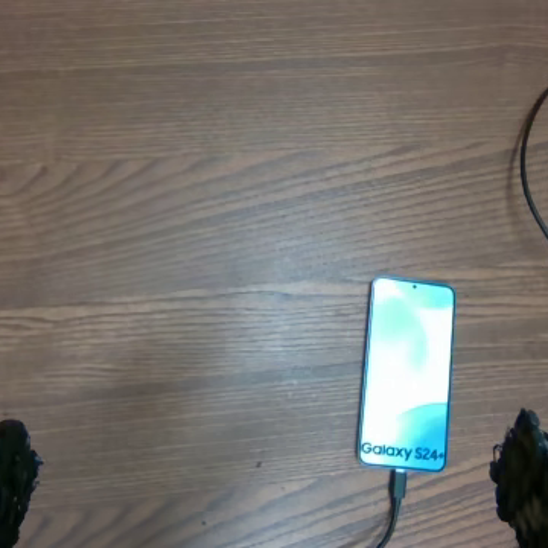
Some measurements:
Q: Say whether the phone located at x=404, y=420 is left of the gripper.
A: No
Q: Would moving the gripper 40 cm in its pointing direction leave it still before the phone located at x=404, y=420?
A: No
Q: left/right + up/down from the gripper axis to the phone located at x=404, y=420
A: Right by 10.8 cm, down by 21.9 cm
